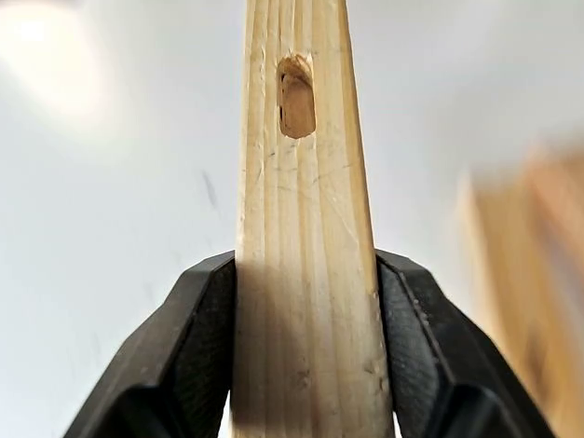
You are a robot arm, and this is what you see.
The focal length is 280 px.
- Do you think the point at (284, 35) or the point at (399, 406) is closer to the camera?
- The point at (399, 406).
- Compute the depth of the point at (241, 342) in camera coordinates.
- 2.9 inches.
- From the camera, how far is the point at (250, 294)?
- 3.1 inches.
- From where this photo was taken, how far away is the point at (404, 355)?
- 2.4 inches.
